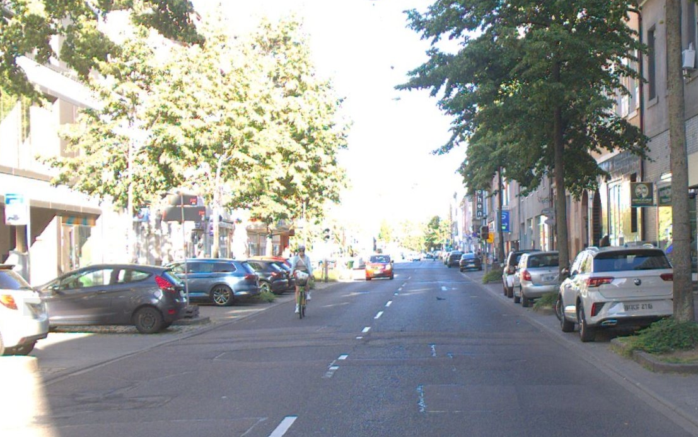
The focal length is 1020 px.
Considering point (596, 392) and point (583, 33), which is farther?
point (583, 33)

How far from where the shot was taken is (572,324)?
19.3 metres

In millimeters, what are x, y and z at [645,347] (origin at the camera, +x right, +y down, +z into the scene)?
(3966, 1643, 13295)

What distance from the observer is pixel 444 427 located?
8.80m

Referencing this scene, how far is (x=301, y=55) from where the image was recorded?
46320 millimetres

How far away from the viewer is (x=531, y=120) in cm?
2417

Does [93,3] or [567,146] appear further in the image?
[567,146]

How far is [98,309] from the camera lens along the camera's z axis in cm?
2240

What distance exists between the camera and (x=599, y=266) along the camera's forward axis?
16575 millimetres

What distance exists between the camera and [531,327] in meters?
19.9

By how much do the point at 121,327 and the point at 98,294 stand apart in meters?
1.59

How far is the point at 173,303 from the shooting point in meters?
22.5

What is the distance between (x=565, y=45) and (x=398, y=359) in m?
12.2

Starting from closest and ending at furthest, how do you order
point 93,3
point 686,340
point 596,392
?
point 596,392
point 686,340
point 93,3

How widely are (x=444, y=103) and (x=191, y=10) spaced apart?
9.51 meters

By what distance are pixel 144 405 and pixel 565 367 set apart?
530 centimetres

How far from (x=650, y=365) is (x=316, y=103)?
110 feet

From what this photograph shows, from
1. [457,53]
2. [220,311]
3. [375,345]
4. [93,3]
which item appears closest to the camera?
[93,3]

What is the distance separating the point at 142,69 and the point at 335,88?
22931 millimetres

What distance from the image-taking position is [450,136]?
83.5 ft

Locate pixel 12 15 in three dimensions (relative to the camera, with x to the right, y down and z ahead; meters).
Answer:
(-5.09, -2.94, 16.28)

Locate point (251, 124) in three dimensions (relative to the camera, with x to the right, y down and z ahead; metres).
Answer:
(-3.33, -3.11, 36.02)

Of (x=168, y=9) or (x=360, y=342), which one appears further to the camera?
(x=360, y=342)
